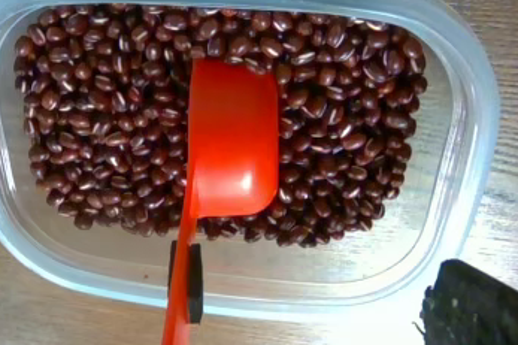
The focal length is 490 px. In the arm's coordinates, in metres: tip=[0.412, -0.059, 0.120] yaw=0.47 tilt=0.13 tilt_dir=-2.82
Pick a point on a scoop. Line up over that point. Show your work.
Scoop: pixel (232, 109)
Spot straight below the gripper: (230, 137)
Error right in the picture ≈ 0.000 m
Error up in the picture ≈ 0.007 m
Picture right, in the arm's axes = (cos(yaw), sin(yaw)) = (cos(0.47), sin(0.47)) = (0.892, 0.453)
Picture up, in the arm's axes = (-sin(yaw), cos(yaw)) = (-0.453, 0.892)
Move = error right × picture right + error up × picture up = 0.000 × (0.892, 0.453) + 0.007 × (-0.453, 0.892) = (-0.003, 0.006) m
Goal = tip + move = (0.412, -0.059) + (-0.003, 0.006) = (0.409, -0.053) m
Length of the move = √((-0.003)² + 0.006²) = 0.007 m
Lined up before moving (within 0.02 m)? 0.007 < 0.02, so yes
